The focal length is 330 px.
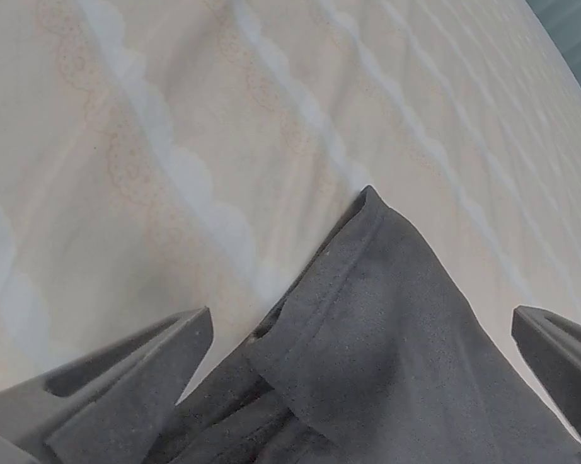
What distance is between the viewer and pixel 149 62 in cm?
12.8

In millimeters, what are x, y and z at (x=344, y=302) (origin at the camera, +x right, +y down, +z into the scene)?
(22, 31, 142)

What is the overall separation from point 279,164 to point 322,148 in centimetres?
2.9

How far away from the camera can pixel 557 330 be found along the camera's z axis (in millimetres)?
67

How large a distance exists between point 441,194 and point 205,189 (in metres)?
0.155

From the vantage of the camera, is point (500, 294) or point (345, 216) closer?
point (345, 216)

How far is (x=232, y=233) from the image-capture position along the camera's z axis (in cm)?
13.6

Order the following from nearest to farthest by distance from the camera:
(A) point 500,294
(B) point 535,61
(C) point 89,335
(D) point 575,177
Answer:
(C) point 89,335 < (A) point 500,294 < (D) point 575,177 < (B) point 535,61

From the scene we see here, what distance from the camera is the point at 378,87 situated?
0.656ft

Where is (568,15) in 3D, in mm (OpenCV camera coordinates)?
(1081, -818, 794)

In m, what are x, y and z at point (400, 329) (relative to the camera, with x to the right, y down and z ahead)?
(0.050, 0.047, 0.149)

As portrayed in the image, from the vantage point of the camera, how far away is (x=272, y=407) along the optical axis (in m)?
0.117

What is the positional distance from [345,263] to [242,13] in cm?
14.5

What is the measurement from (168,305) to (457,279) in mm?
166

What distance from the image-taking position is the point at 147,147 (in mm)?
124

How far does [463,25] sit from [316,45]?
272 millimetres

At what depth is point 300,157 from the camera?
0.521 feet

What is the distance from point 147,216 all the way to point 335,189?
0.294ft

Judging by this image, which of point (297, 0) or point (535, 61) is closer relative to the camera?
point (297, 0)

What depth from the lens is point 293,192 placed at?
15.3 centimetres

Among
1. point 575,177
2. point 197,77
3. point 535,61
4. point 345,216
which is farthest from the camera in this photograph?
point 535,61

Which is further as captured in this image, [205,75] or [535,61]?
[535,61]

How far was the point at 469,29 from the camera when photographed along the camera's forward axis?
0.318 m
